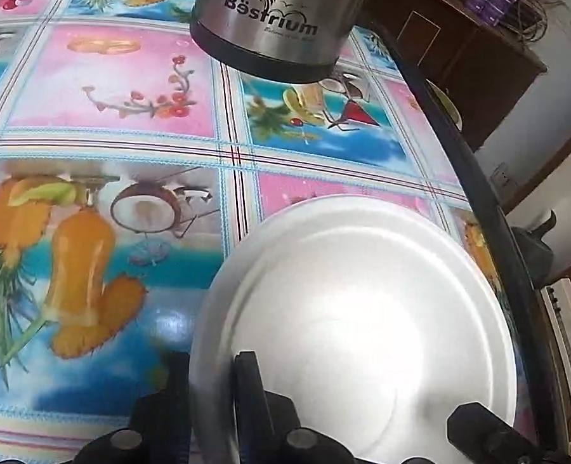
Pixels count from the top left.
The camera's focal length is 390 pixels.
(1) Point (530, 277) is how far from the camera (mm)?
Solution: 259
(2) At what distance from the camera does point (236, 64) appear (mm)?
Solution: 265
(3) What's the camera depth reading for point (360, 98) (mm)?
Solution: 305
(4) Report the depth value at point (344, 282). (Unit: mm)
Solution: 160
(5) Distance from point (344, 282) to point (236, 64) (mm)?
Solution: 186
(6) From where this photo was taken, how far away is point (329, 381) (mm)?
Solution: 146
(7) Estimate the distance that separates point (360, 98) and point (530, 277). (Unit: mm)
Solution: 194
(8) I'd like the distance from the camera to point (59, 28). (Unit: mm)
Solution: 237
